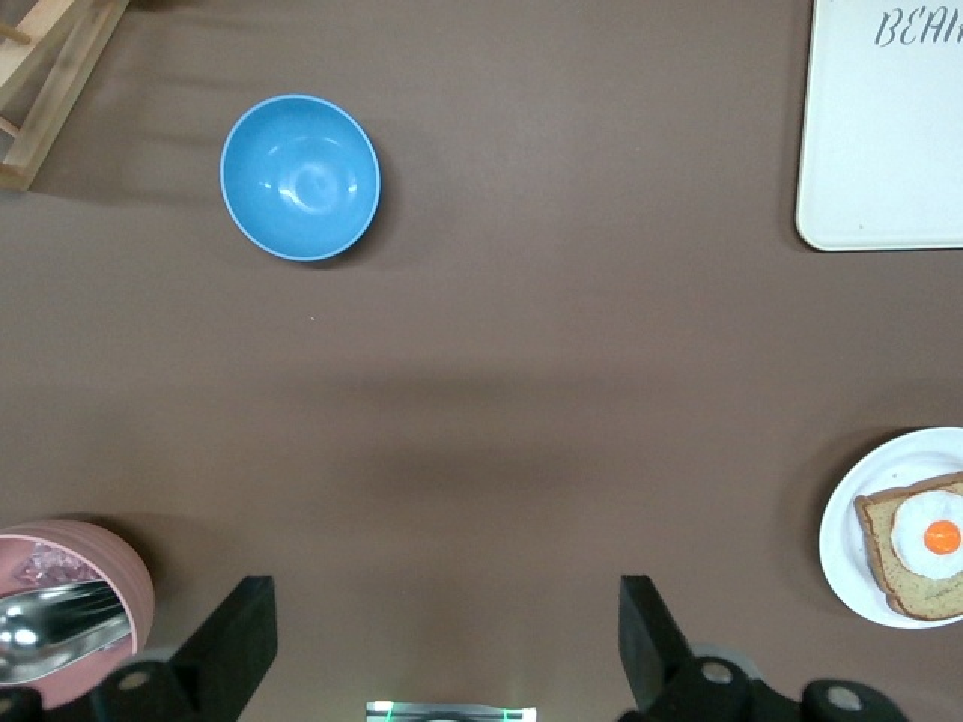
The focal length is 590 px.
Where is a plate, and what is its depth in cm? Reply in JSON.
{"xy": [914, 458], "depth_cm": 57.9}
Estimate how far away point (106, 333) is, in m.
0.570
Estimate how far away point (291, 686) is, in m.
0.656
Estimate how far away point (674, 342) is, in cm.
57.5
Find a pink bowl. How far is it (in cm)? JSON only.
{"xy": [109, 555], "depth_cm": 56.1}
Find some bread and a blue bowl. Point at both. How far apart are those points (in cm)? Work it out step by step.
Bread: pixel (914, 594), depth ≈ 56.0 cm
Blue bowl: pixel (298, 164), depth ≈ 52.8 cm
Difference in the image plane ≈ 71.2 cm
Depth difference = 56.0 - 52.8 = 3.2 cm
Straight-line distance = √(difference in the image plane² + depth difference²) = √(71.2² + 3.2²) = 71.3 cm
